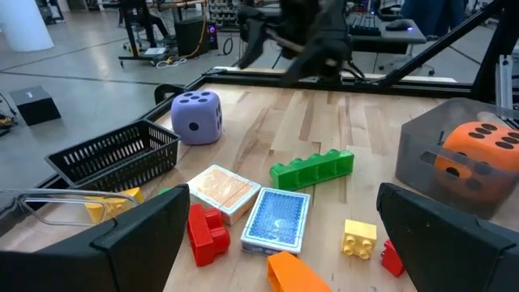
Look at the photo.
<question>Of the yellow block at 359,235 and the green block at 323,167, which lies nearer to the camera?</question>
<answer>The yellow block</answer>
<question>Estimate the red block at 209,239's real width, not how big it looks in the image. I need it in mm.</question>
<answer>38 mm</answer>
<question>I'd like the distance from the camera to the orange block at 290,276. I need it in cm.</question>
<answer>23.0 cm</answer>
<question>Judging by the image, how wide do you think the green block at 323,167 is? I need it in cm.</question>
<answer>3.9 cm</answer>
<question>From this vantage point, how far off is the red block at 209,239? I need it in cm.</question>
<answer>26.8 cm</answer>
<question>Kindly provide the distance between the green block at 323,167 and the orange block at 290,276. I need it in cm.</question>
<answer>18.2 cm</answer>
